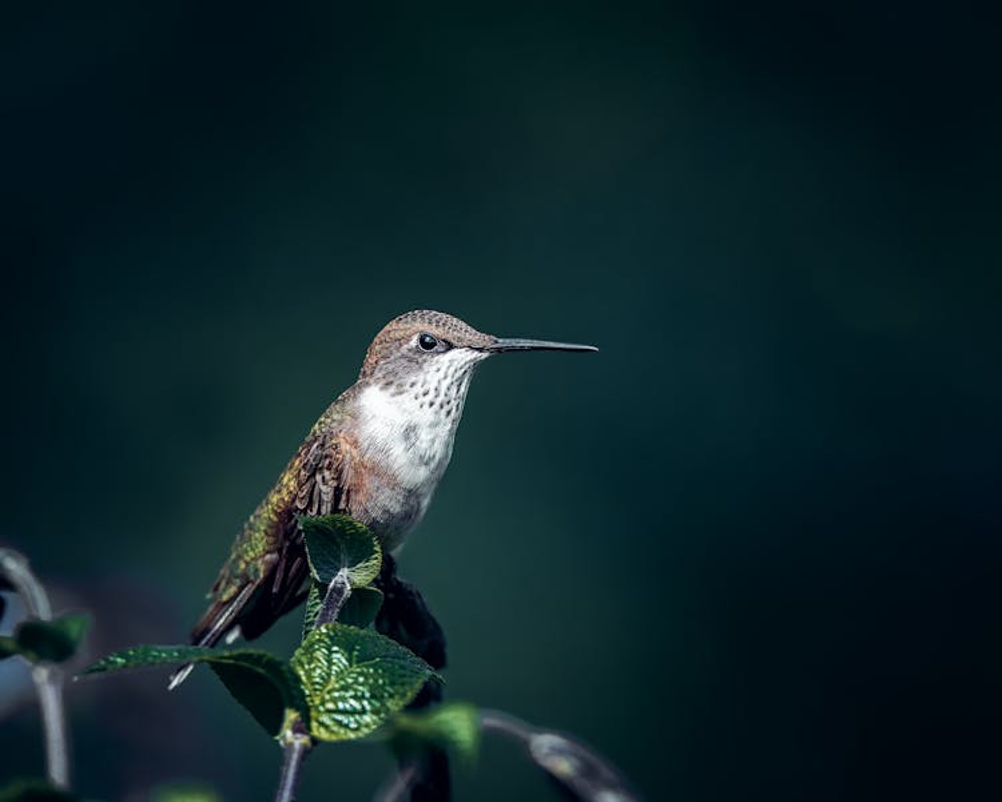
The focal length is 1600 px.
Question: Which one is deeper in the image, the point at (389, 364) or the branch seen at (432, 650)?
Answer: The farther one is the point at (389, 364).

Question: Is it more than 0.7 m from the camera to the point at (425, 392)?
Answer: No

